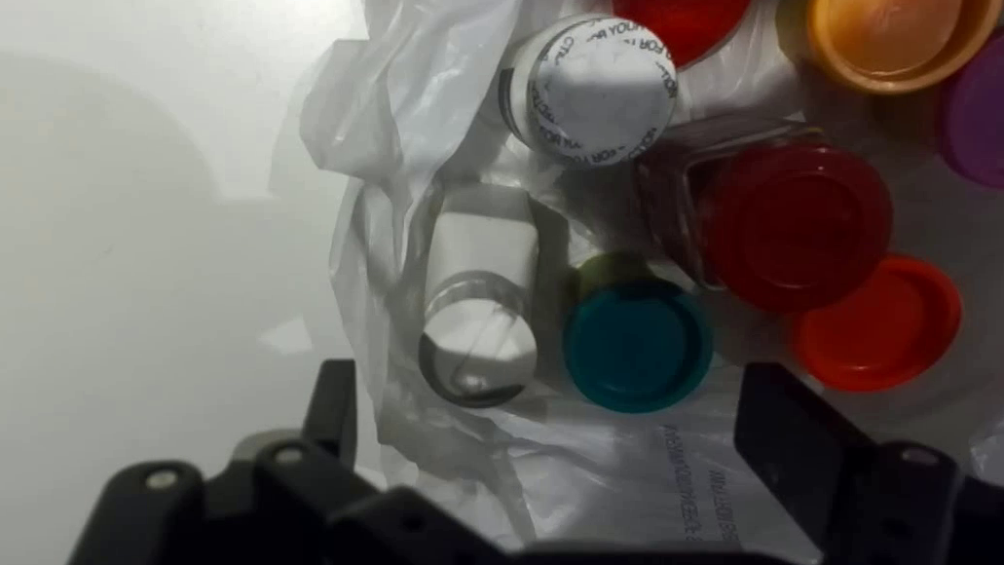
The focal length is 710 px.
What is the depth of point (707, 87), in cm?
26.8
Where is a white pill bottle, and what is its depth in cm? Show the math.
Pixel: (603, 94)
Edge pixels: (588, 14), (588, 166)
Size in the image = 166 - 14 = 152 px
Physical size ≈ 4.1 cm
Depth = focal length · physical size / size in the image = 710 · 4.1 / 152 = 19.2 cm
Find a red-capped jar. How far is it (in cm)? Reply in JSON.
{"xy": [799, 226], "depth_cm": 18.0}
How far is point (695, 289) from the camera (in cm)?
28.8
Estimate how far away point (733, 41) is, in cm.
26.1
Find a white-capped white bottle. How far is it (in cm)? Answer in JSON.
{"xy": [480, 343], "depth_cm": 20.6}
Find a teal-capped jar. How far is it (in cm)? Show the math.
Pixel: (638, 346)
Edge pixels: (565, 365), (709, 329)
Size in the image = √((709 - 565)² + (365 - 329)²) = 148 px
Physical size ≈ 5.1 cm
Depth = focal length · physical size / size in the image = 710 · 5.1 / 148 = 24.5 cm
